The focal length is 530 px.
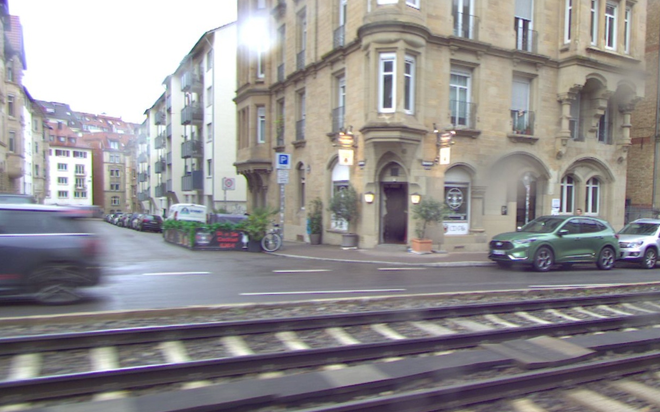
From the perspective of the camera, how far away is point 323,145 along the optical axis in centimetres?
2253

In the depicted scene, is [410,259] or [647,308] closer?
[647,308]

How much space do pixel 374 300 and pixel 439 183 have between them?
37.6ft

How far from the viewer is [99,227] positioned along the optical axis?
8402mm

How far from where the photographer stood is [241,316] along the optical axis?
6.57m

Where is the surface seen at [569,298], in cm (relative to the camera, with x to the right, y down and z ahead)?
(421, 156, 885)

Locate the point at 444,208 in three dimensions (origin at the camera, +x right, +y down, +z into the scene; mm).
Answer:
(3929, 88, 17820)

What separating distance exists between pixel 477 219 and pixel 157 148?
62174 millimetres

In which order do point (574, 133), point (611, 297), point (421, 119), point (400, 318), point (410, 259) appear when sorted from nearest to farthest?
point (400, 318)
point (611, 297)
point (410, 259)
point (421, 119)
point (574, 133)

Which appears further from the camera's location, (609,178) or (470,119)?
(609,178)

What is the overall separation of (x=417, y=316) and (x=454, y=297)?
1316 mm

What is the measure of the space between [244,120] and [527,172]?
638 inches

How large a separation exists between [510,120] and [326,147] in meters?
7.53

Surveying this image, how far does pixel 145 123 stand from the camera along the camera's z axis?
77.2 meters

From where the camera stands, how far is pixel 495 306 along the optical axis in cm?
821

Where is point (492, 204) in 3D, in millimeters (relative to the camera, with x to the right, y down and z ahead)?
(6414, -74, 20508)

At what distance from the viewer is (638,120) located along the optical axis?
25348mm

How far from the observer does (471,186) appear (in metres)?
19.7

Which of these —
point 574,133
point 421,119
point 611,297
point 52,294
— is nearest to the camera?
point 52,294

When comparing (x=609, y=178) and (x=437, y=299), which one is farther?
(x=609, y=178)

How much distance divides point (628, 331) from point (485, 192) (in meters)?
14.6

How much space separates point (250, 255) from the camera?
1676 cm

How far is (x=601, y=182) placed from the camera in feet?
74.9
